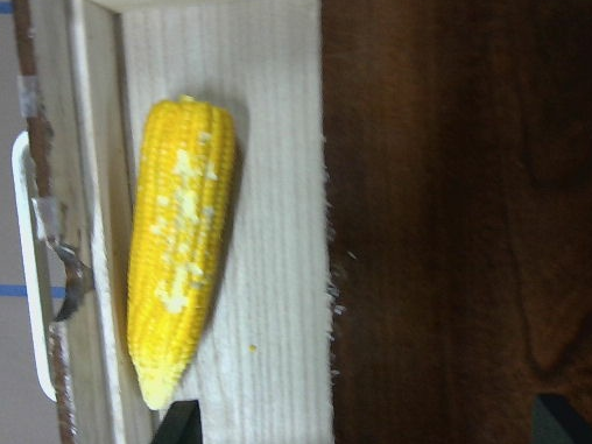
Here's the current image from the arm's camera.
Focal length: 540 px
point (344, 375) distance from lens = 25.0 centimetres.
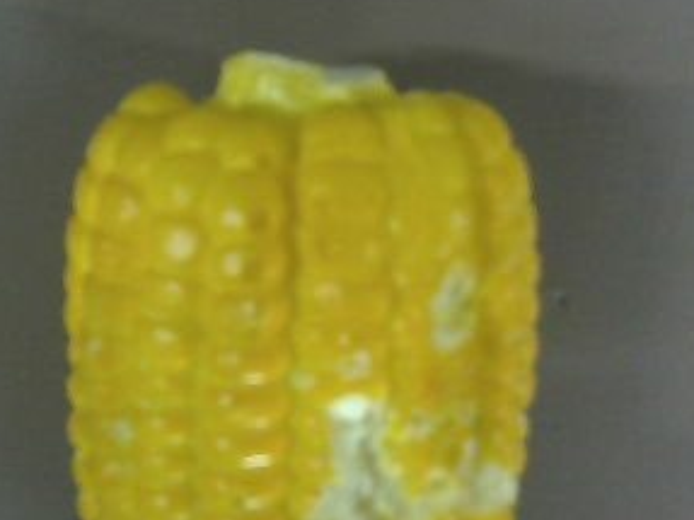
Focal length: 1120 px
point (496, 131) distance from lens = 11.9 centimetres.
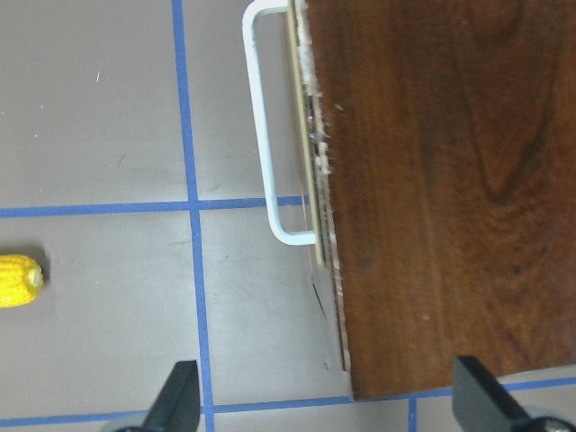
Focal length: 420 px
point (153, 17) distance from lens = 41.4 centimetres.
